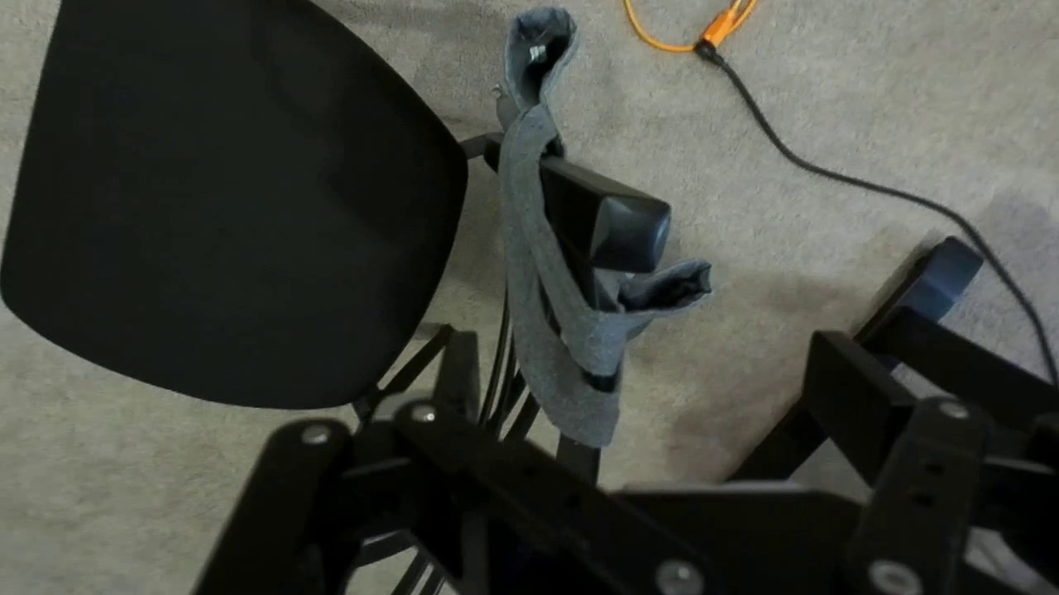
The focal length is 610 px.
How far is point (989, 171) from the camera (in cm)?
103.6
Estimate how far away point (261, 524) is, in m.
0.09
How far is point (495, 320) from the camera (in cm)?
114.5
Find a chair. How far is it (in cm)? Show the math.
Position in the image: (232, 207)
Edge pixels: (20, 175), (456, 223)
Size in pixels = √((456 − 20)² + (223 − 175)²) = 439 px
Actual size ≈ 43.9 cm
Distance from the camera = focal length × actual size ÷ size in pixels = 610 × 43.9 ÷ 439 = 61.0 cm
